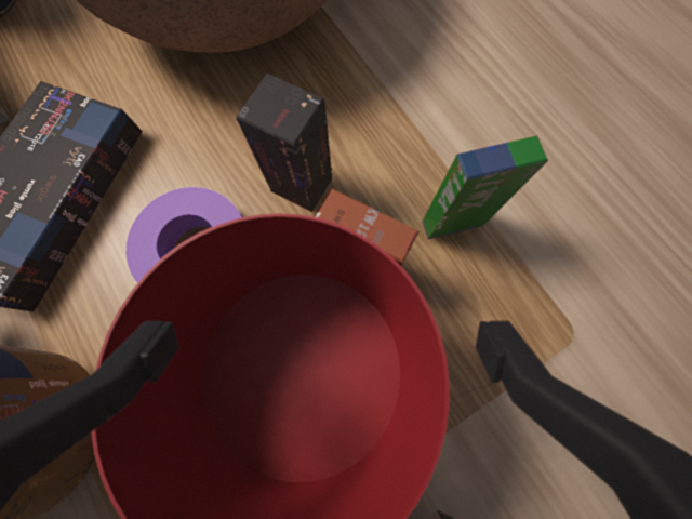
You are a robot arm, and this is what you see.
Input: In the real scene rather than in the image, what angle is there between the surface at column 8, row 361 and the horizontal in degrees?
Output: 85 deg.
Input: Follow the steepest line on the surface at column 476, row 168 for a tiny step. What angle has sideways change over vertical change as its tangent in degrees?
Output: 90 deg.
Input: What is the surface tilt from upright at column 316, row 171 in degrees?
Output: 0 deg.
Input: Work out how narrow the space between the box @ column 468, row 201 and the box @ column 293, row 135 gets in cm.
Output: 6.1 cm.
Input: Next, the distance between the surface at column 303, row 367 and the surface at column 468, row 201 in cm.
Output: 11.8 cm.
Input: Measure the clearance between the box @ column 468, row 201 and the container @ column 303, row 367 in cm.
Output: 4.5 cm.
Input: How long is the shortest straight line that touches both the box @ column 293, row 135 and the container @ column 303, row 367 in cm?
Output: 3.4 cm.
